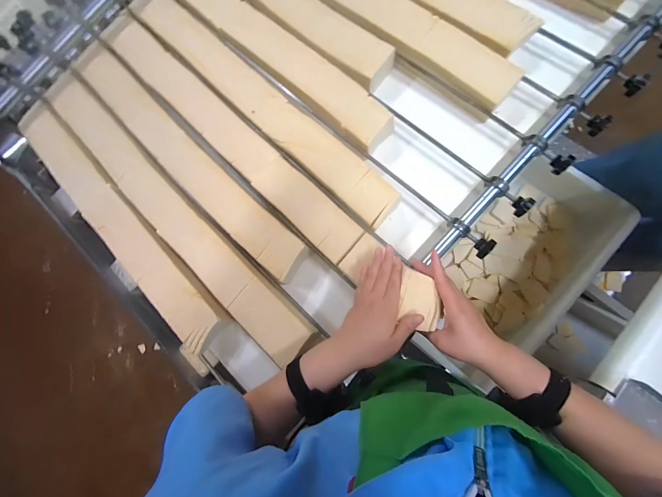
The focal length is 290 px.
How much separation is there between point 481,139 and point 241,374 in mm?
615

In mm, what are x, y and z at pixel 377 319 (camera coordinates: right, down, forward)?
(63, 95, 386)

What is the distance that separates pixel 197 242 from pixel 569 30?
78.5cm

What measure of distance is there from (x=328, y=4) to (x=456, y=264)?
0.75m

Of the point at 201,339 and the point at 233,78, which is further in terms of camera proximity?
the point at 233,78

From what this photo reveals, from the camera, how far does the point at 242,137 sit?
0.54m

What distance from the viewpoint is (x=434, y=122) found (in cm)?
56.1

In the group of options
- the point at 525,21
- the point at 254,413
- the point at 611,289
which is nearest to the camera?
the point at 254,413

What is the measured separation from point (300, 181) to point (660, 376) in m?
0.67

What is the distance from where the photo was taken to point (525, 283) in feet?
2.77

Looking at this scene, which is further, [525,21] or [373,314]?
[525,21]

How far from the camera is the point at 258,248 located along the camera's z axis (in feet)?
1.66

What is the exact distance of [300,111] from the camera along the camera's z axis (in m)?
0.54

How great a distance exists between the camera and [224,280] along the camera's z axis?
1.645ft

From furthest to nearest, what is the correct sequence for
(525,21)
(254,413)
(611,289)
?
1. (611,289)
2. (525,21)
3. (254,413)

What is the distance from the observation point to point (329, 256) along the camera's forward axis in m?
0.49

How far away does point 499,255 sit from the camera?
90.0 cm

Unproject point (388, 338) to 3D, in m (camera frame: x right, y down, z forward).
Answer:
(0.074, 0.117, 0.377)

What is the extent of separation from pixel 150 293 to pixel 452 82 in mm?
652

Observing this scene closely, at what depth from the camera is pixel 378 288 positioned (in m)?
0.41

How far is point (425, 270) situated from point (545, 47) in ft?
1.59

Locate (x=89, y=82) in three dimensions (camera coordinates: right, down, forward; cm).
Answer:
(-48.3, -33.3, 58.0)

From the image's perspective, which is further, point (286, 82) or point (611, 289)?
point (611, 289)
